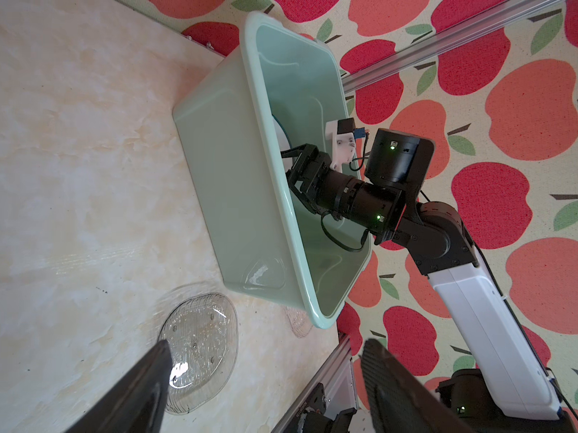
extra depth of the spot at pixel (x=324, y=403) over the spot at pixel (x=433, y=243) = 36.2 cm.
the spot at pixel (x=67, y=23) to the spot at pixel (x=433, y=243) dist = 49.0 cm.
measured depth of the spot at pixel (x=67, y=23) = 26.1 cm.
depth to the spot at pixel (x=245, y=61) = 24.0 cm.
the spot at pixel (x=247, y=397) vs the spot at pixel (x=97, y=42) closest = The spot at pixel (x=97, y=42).
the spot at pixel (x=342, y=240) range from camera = 50.4 cm.
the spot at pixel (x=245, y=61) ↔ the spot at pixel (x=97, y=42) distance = 21.5 cm.
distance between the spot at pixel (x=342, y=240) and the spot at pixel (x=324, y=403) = 43.8 cm.
